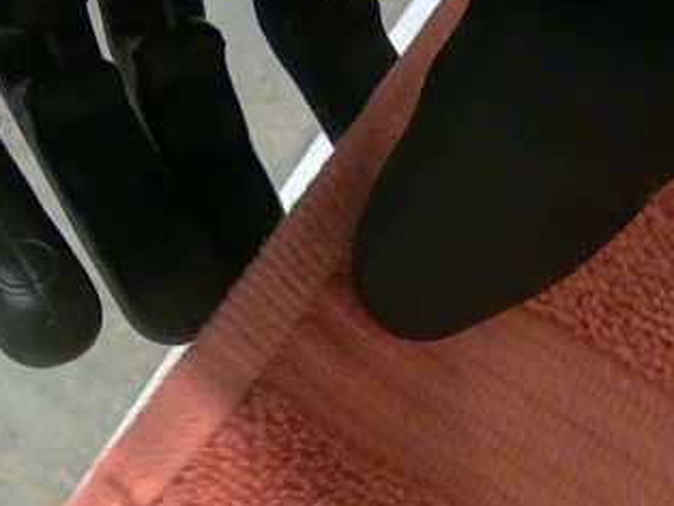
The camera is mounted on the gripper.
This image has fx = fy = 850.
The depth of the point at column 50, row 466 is 0.55 m.
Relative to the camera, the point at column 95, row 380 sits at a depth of 0.55 m.
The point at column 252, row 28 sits 0.56 m from the camera.
